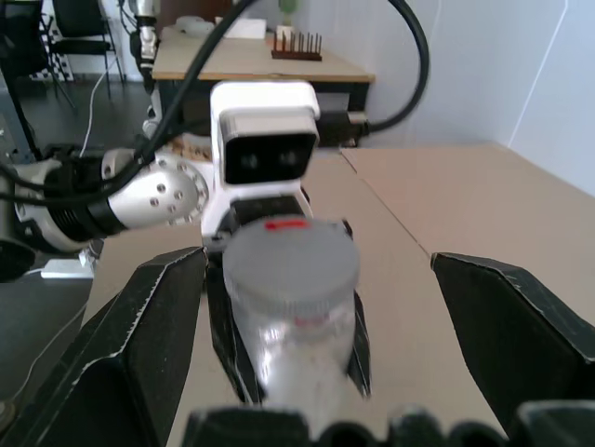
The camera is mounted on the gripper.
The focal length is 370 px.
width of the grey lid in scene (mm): 45
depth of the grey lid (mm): 121
